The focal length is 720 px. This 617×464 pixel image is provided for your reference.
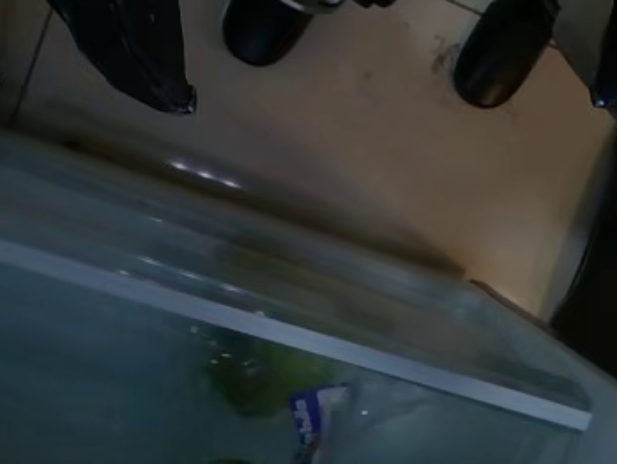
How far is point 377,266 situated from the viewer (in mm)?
602

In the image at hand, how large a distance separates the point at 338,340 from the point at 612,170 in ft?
1.379

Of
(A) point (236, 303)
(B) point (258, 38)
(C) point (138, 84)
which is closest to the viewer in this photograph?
(C) point (138, 84)

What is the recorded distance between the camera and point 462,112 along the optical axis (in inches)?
26.25

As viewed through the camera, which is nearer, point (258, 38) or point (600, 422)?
point (600, 422)

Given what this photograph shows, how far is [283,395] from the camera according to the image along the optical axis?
49.9 cm

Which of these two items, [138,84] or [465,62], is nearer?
[138,84]

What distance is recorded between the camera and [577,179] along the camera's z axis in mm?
692

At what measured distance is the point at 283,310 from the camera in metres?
0.416

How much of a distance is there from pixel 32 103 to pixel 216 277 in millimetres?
286

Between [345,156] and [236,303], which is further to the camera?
[345,156]

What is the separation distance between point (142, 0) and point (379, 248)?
0.600 m

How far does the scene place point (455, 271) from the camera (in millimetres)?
696

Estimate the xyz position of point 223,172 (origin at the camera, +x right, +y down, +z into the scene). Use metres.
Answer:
(-0.076, -0.054, 0.645)

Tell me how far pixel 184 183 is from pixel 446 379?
31.7cm

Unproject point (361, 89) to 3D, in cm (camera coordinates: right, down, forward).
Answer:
(4.9, -13.1, 65.0)

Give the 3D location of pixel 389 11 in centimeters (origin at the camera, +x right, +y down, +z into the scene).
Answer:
(7.4, -20.1, 63.8)

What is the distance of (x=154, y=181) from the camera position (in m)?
0.605

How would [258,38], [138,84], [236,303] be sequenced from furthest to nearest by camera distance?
[258,38] > [236,303] > [138,84]

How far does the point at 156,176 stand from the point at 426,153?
24.9 cm

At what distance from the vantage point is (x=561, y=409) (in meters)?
0.419

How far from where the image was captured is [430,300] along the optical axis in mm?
597

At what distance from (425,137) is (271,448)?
1.038ft
